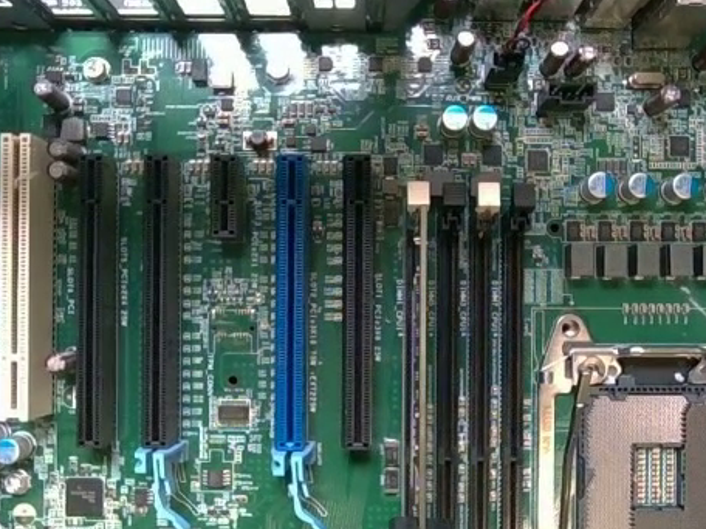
pixel (590, 274) z distance from camera (mm) = 189
depth to pixel (688, 299) (mm) = 192
depth of pixel (121, 337) (mm) = 196
camera depth of pixel (661, 316) (mm) = 191
pixel (502, 359) camera depth (mm) = 191
